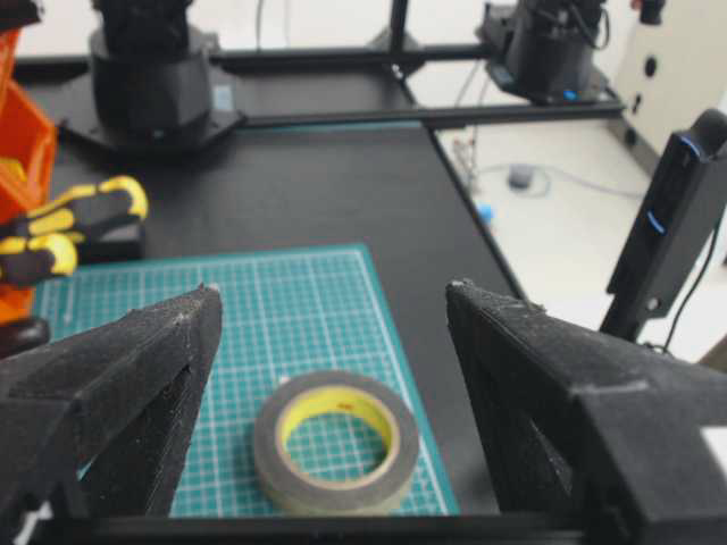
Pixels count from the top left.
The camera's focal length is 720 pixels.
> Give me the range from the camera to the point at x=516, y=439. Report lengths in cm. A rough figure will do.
13
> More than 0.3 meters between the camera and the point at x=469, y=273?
yep
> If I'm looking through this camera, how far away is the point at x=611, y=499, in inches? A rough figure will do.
3
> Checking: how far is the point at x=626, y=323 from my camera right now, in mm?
490
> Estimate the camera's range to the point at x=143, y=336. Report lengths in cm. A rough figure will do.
12
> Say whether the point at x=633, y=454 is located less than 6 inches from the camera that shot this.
yep
